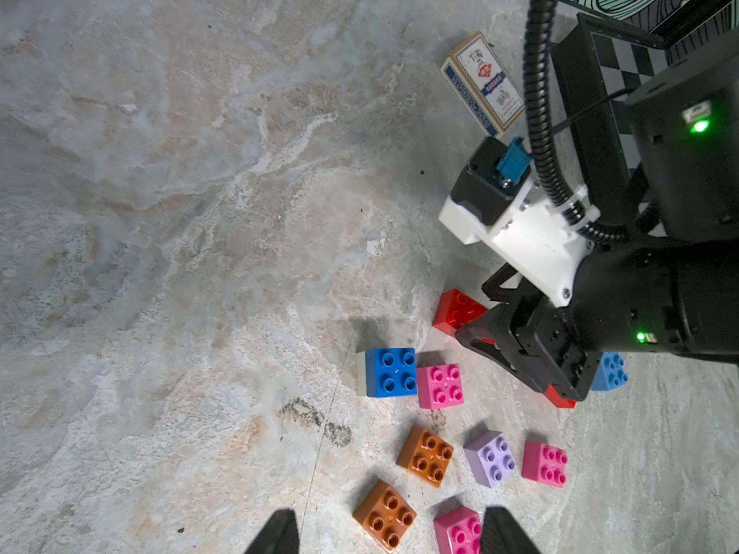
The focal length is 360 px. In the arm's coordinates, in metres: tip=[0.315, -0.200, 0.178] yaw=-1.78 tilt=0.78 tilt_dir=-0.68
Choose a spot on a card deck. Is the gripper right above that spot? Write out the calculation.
Card deck: pixel (485, 82)
Where the gripper would land: (286, 449)
Gap right in the image ≈ 0.183 m
Gap up in the image ≈ 0.340 m
Image right, in the arm's axes = (cos(yaw), sin(yaw)) = (cos(-1.78), sin(-1.78)) = (-0.208, -0.978)
Image up, in the arm's axes = (-sin(yaw), cos(yaw)) = (0.978, -0.208)
Move = gap right × image right + gap up × image up = 0.183 × (-0.208, -0.978) + 0.340 × (0.978, -0.208) = (0.294, -0.250) m
Goal = tip + move = (0.315, -0.200) + (0.294, -0.250) = (0.609, -0.450) m
Length of the move = √(0.294² + (-0.250)²) = 0.386 m
Lined up (within 0.02 m)? 0.386 ≥ 0.02, so no
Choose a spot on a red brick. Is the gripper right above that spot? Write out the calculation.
Red brick: pixel (458, 311)
Where the gripper would land: (286, 449)
Gap right in the image ≈ 0.137 m
Gap up in the image ≈ 0.102 m
Image right, in the arm's axes = (cos(yaw), sin(yaw)) = (cos(-1.78), sin(-1.78)) = (-0.208, -0.978)
Image up, in the arm's axes = (-sin(yaw), cos(yaw)) = (0.978, -0.208)
Move = gap right × image right + gap up × image up = 0.137 × (-0.208, -0.978) + 0.102 × (0.978, -0.208) = (0.071, -0.155) m
Goal = tip + move = (0.315, -0.200) + (0.071, -0.155) = (0.386, -0.355) m
Length of the move = √(0.071² + (-0.155)²) = 0.170 m
Lined up (within 0.02 m)? 0.170 ≥ 0.02, so no
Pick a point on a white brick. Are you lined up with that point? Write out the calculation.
White brick: pixel (361, 374)
Where the gripper would land: (286, 449)
Gap right in the image ≈ 0.051 m
Gap up in the image ≈ 0.049 m
Image right, in the arm's axes = (cos(yaw), sin(yaw)) = (cos(-1.78), sin(-1.78)) = (-0.208, -0.978)
Image up, in the arm's axes = (-sin(yaw), cos(yaw)) = (0.978, -0.208)
Move = gap right × image right + gap up × image up = 0.051 × (-0.208, -0.978) + 0.049 × (0.978, -0.208) = (0.037, -0.060) m
Goal = tip + move = (0.315, -0.200) + (0.037, -0.060) = (0.352, -0.260) m
Length of the move = √(0.037² + (-0.060)²) = 0.070 m
Lined up (within 0.02 m)? 0.070 ≥ 0.02, so no
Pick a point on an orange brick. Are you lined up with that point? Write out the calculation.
Orange brick: pixel (385, 515)
Where the gripper would land: (286, 449)
Gap right in the image ≈ 0.069 m
Gap up in the image ≈ -0.044 m
Image right, in the arm's axes = (cos(yaw), sin(yaw)) = (cos(-1.78), sin(-1.78)) = (-0.208, -0.978)
Image up, in the arm's axes = (-sin(yaw), cos(yaw)) = (0.978, -0.208)
Move = gap right × image right + gap up × image up = 0.069 × (-0.208, -0.978) + (-0.044) × (0.978, -0.208) = (-0.057, -0.058) m
Goal = tip + move = (0.315, -0.200) + (-0.057, -0.058) = (0.258, -0.258) m
Length of the move = √((-0.057)² + (-0.058)²) = 0.081 m
Lined up (within 0.02 m)? 0.081 ≥ 0.02, so no
